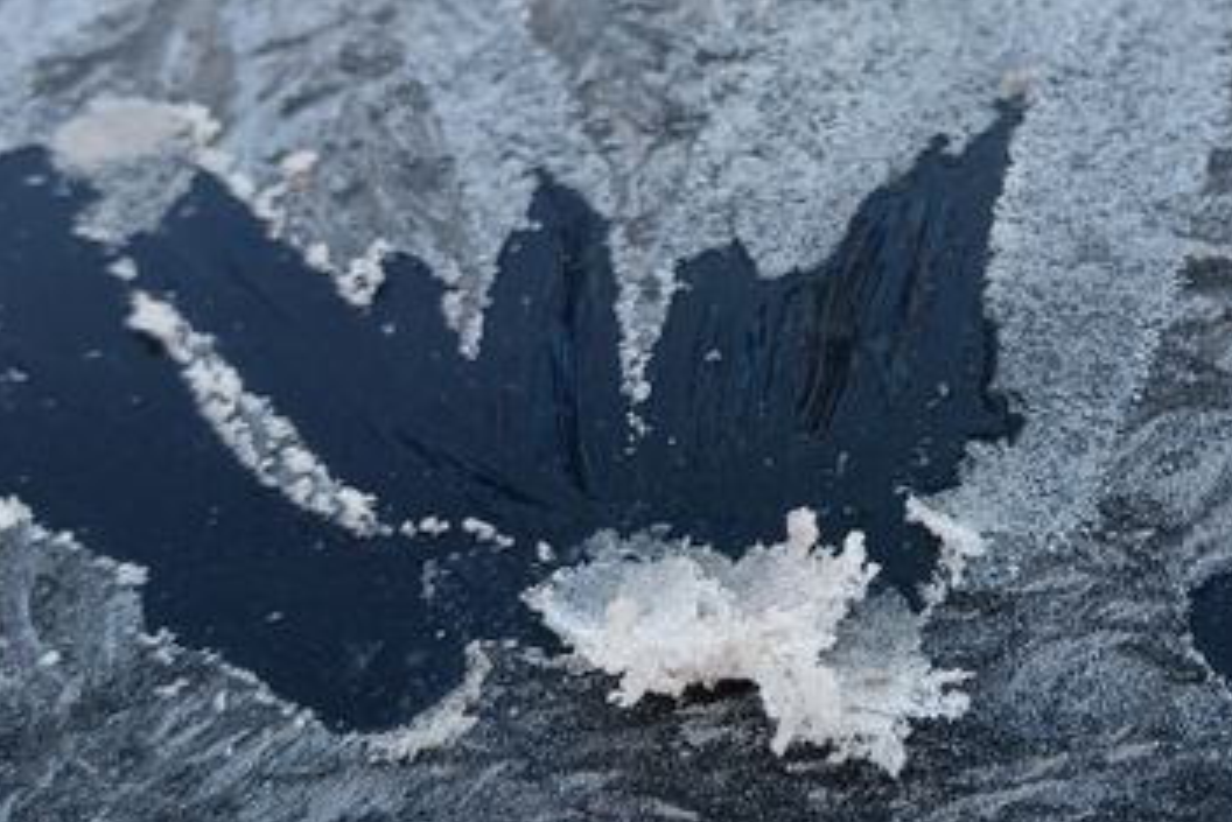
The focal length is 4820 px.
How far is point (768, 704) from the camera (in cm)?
44.3
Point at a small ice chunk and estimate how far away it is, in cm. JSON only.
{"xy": [757, 638], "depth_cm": 44.9}
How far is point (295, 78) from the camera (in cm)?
51.1
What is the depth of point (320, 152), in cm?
50.2
